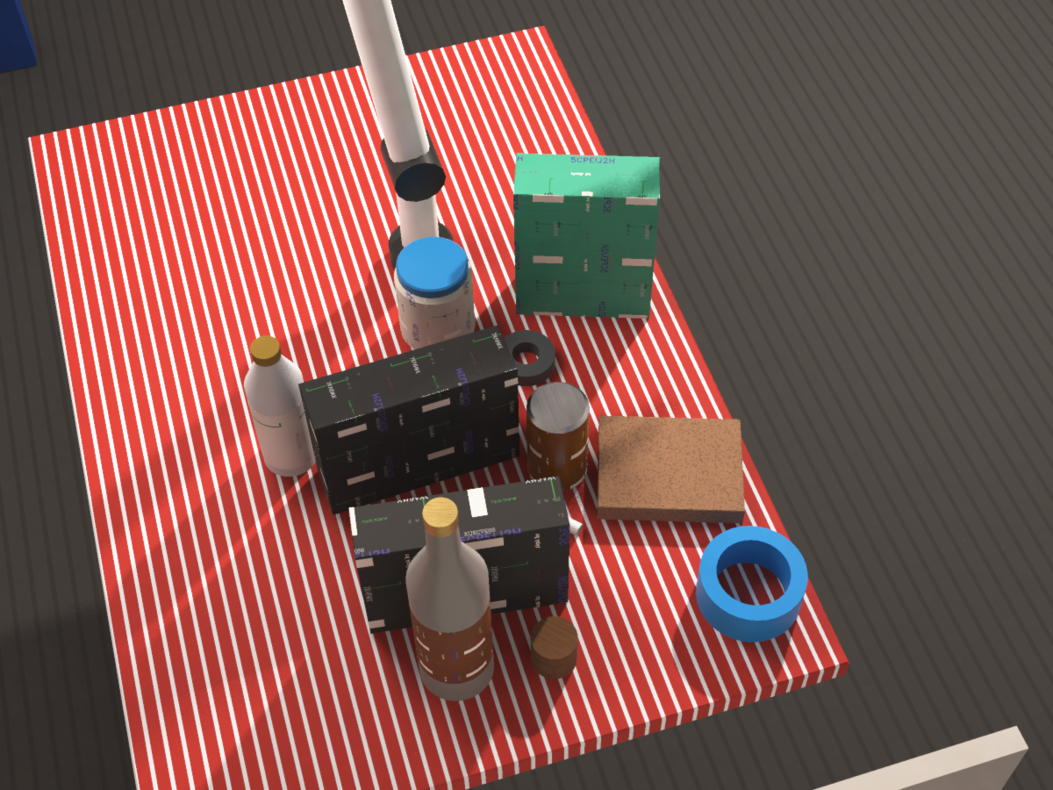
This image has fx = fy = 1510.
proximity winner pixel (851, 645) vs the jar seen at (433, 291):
the jar seen at (433, 291)
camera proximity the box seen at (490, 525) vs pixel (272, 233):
the box seen at (490, 525)
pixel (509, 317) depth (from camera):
1.8 m
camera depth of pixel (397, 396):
1.5 m
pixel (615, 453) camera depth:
1.7 m
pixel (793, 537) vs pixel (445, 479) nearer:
pixel (445, 479)
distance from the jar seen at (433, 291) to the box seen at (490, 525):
0.3 m
